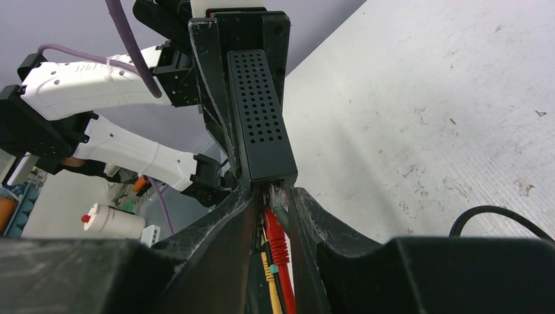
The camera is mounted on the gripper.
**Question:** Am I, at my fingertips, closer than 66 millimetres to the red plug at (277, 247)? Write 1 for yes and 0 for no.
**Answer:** 1

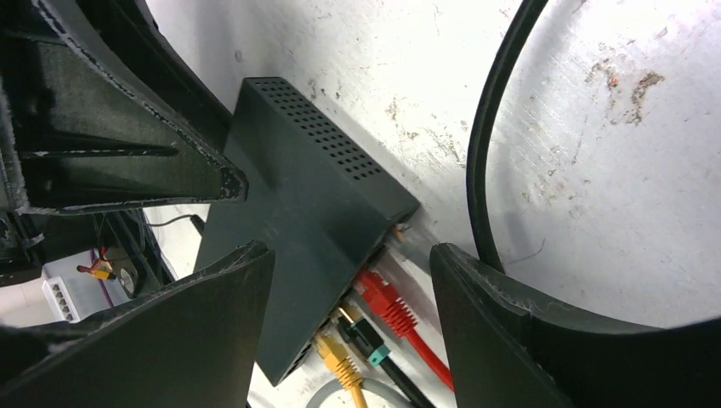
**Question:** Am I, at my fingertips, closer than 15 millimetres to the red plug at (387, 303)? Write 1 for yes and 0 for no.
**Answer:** 0

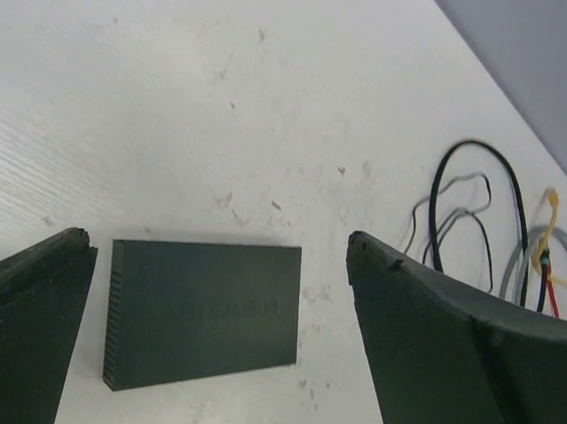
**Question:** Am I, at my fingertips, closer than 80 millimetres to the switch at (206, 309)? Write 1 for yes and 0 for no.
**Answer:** 0

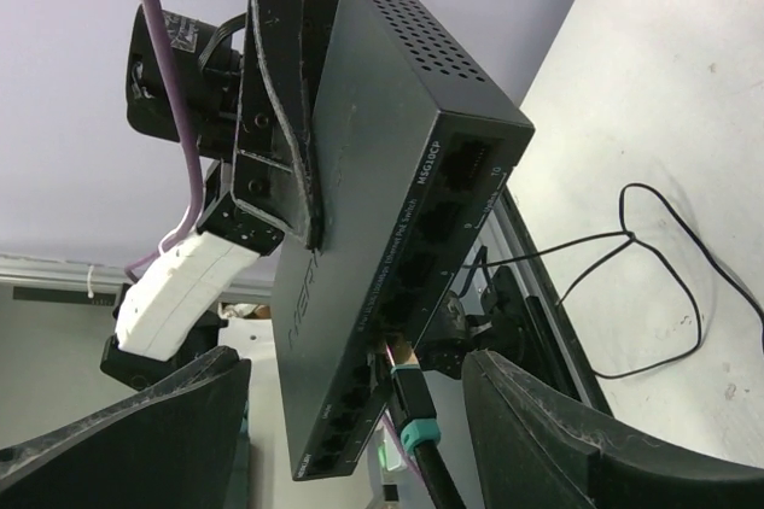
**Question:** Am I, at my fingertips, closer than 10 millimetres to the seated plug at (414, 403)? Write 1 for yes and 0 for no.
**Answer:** 0

